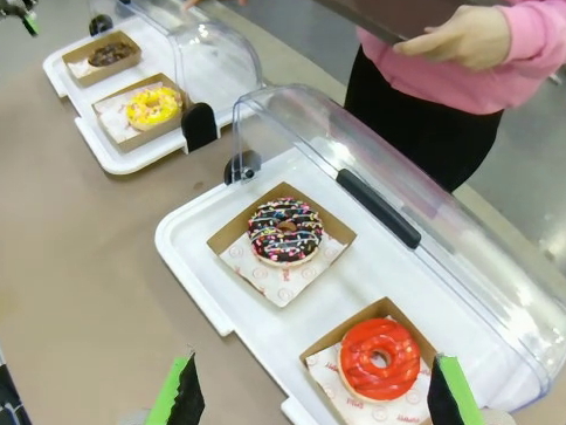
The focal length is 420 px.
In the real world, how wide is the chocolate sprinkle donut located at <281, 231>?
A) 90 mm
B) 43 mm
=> A
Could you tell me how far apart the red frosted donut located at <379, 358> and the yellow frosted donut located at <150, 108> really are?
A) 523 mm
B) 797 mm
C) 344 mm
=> A
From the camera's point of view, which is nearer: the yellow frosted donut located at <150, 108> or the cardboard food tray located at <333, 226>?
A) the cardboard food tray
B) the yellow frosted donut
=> A
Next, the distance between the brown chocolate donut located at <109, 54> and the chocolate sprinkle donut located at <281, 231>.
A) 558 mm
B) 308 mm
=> A
